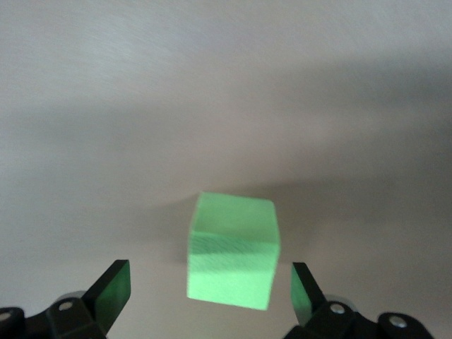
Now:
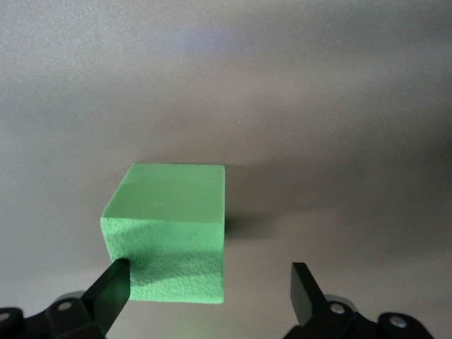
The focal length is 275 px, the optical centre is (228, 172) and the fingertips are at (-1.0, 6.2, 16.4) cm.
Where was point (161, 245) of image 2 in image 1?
[230, 257]
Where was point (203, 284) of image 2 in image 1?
[253, 291]
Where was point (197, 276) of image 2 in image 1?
[250, 284]
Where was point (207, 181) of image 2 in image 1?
[262, 211]
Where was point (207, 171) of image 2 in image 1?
[260, 204]
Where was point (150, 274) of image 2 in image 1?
[215, 279]
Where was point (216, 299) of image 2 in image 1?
[260, 305]
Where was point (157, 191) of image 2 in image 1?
[226, 215]
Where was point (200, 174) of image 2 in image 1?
[255, 205]
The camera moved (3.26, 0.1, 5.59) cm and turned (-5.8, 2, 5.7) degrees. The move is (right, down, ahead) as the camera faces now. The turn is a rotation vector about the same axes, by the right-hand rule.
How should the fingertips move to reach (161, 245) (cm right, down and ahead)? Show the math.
Same point in image 1: (230, 257)
Lens distortion: small
Corrected for the turn = (230, 257) rotated by (5.8, -2, -5.7) degrees = (227, 227)
Parallax in x = 227 − 161 = 66 px
Pixels from centre = 227 − 228 = -1 px
Depth = (focal length × move right − pixels from centre × move ahead) ÷ parallax = (275 × 3.26 − (-1) × 5.59) ÷ 66 = (896.5 − (-5.59)) ÷ 66 = 902.09 ÷ 66 = 13.7 cm
Right of the camera = (x − centre x) × depth ÷ focal length = (161 − 228) × 13.7 ÷ 275 = -3.3 cm
Down from the camera = (y − centre y) × depth ÷ focal length = (245 − 172) × 13.7 ÷ 275 = 3.6 cm
Offset = (right, down, depth) − fingertips = (-3.3, 3.6, 13.7) − (-1.0, 6.2, 16.4) = (-2.3, -2.6, -2.7) cm
Between the fingers? no
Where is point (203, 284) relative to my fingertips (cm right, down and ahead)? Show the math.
Same point in image 1: (253, 291)
Lens distortion: small
Corrected for the turn = (253, 291) rotated by (5.8, -2, -5.7) degrees = (252, 257)
Parallax in x = 252 − 203 = 49 px
Pixels from centre = 252 − 228 = 24 px
Depth = (focal length × move right − pixels from centre × move ahead) ÷ parallax = (275 × 3.26 − 24 × 5.59) ÷ 49 = (896.5 − 134.16) ÷ 49 = 762.34 ÷ 49 = 15.6 cm
Right of the camera = (x − centre x) × depth ÷ focal length = (203 − 228) × 15.6 ÷ 275 = -1.4 cm
Down from the camera = (y − centre y) × depth ÷ focal length = (284 − 172) × 15.6 ÷ 275 = 6.4 cm
Offset = (right, down, depth) − fingertips = (-1.4, 6.4, 15.6) − (-1.0, 6.2, 16.4) = (-0.4, 0.2, -0.8) cm
Between the fingers? yes
